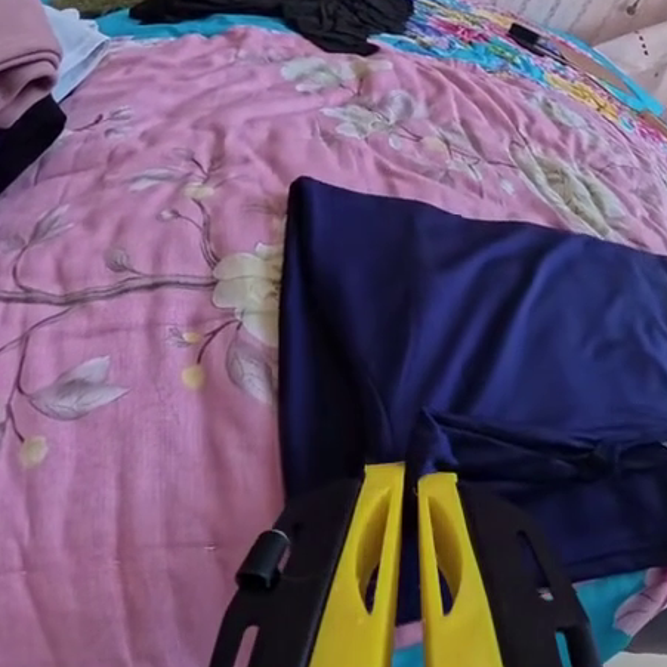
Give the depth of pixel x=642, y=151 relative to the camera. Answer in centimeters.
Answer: 71.0 centimeters
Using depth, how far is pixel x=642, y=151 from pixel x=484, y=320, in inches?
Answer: 30.2 inches
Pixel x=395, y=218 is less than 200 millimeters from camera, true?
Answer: no
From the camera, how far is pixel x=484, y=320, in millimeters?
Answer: 305 millimeters
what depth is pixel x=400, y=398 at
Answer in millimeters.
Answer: 246 millimeters
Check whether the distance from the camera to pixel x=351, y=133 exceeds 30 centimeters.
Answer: yes
